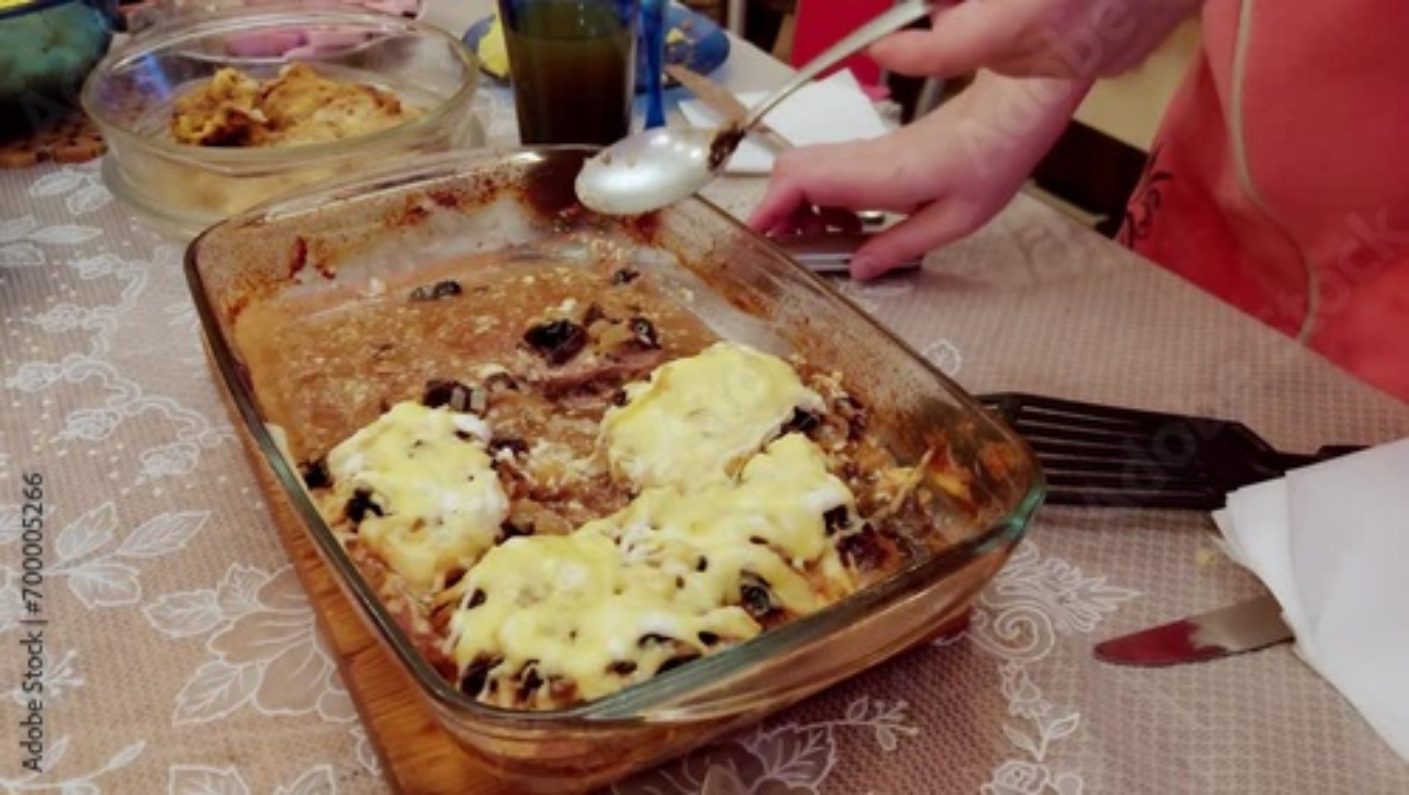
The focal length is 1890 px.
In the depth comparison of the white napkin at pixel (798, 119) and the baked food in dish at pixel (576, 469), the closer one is the baked food in dish.
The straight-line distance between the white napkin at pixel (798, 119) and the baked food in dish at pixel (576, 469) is 32.8cm.
